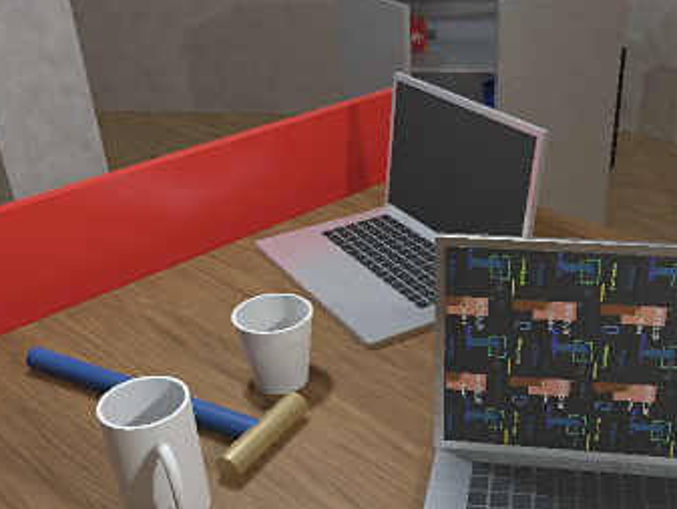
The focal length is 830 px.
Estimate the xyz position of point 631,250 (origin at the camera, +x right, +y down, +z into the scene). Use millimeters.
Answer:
(234, -4, 648)

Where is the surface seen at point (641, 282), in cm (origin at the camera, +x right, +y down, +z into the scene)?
(24.6, 2.2, 65.4)

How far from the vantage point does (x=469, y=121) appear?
3.458ft

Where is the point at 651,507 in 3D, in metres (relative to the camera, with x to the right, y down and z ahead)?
(0.262, 0.211, 0.658)

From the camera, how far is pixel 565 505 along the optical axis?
2.196ft

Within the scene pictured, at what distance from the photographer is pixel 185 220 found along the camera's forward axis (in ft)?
3.95

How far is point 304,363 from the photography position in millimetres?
867

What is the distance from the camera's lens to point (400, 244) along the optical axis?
1.15 m

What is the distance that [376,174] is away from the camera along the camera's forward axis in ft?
4.71

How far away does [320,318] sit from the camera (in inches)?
39.56

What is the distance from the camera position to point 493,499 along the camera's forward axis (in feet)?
2.24

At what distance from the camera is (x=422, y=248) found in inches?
44.47
